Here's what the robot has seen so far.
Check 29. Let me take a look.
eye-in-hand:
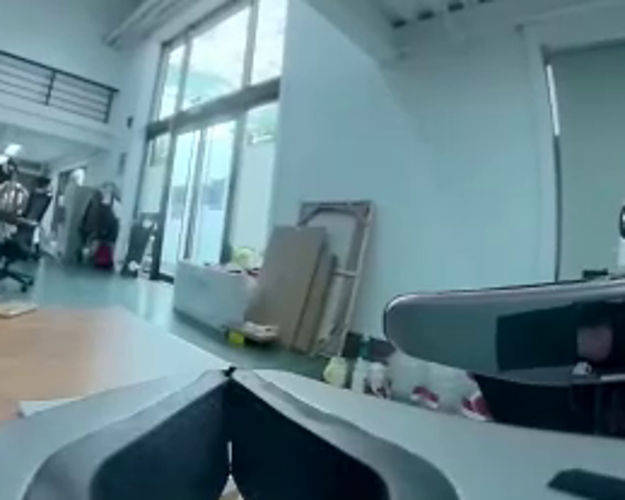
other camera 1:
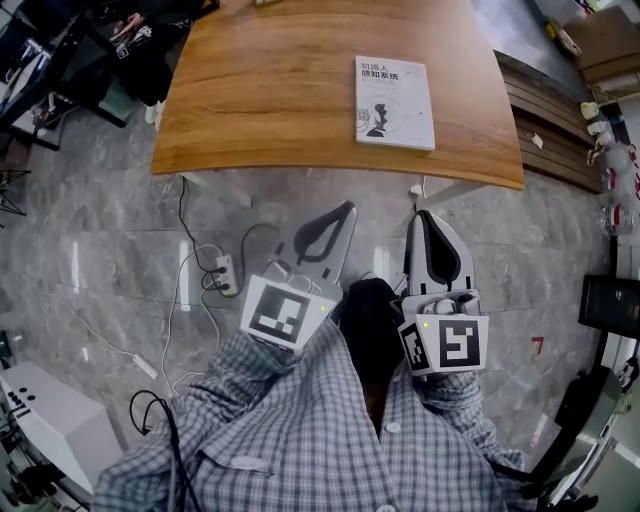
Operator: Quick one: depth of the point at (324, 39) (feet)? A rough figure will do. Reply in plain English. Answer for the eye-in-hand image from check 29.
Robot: 11 ft, roughly.
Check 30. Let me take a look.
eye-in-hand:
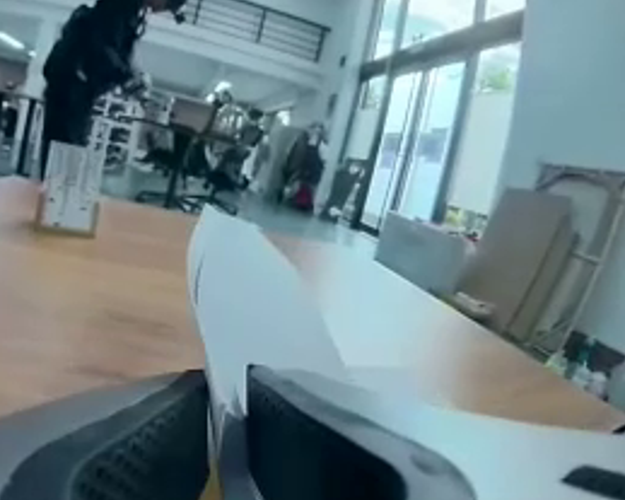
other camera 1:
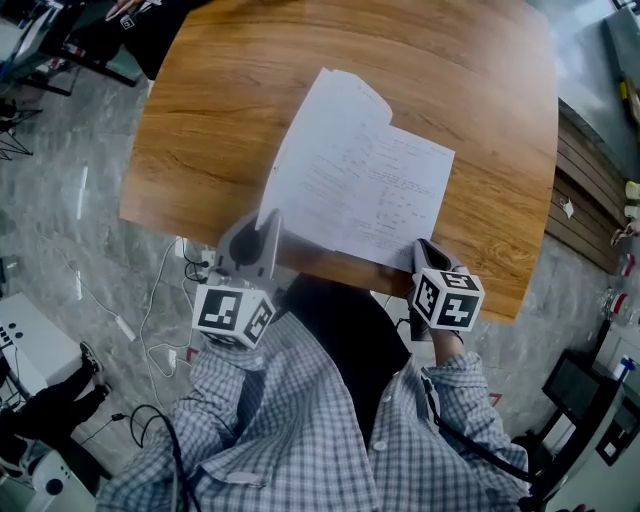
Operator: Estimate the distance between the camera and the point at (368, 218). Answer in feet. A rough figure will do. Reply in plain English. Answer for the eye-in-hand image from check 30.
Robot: The depth is 16 ft.
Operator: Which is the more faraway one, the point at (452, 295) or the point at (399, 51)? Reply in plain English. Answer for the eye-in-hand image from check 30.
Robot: The point at (399, 51) is deeper.
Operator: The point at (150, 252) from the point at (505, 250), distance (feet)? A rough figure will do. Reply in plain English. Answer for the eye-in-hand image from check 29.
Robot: roughly 14 ft
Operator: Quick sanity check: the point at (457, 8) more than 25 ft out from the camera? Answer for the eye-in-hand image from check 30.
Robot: no
